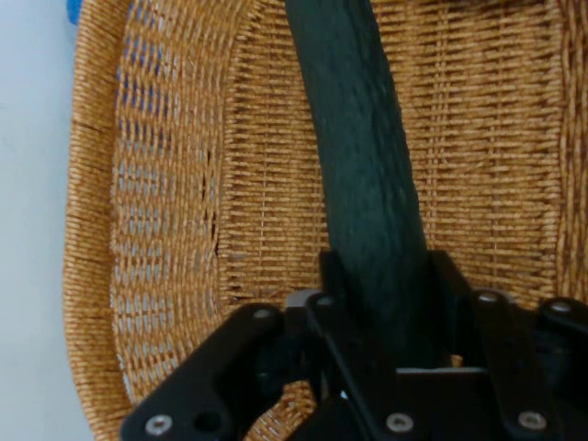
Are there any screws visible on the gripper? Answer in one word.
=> Yes
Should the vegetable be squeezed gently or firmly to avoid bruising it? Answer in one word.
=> Gently
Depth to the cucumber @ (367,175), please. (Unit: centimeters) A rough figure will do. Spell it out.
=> seventeen centimetres
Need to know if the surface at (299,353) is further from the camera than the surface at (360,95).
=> nope
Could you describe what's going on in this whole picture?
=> A long, dark green cucumber is between the black fingers of a gripper. Below it is a woven, golden-brown basket on a pale surface, with a bit of something blue at the top left.
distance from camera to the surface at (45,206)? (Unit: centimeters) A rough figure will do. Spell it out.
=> thirty-nine centimetres
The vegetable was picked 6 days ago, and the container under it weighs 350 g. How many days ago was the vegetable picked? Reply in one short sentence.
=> The vegetable was picked 6 days ago.
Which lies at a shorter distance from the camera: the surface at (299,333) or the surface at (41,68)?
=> the surface at (299,333)
